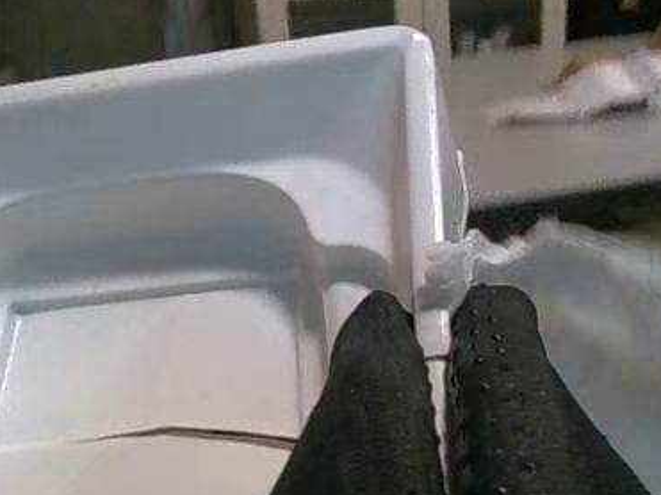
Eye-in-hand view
Between pixel [567, 321] and the white plastic tray at [136, 260], the distance is 0.077 m.
Taking depth into account, pixel [367, 446] and pixel [478, 470] are 0.010 m apart.
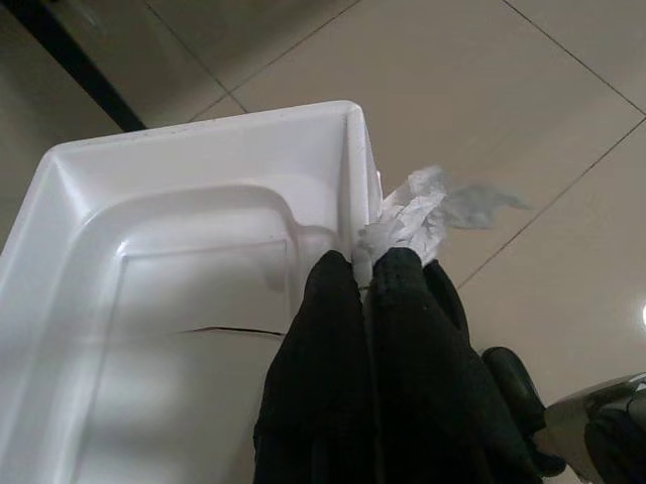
Between the crumpled tissue at [411, 215] and pixel [106, 215], the distance is 0.099 m.
Taking depth into account, pixel [598, 144] and pixel [412, 257] are 0.786 m apart.
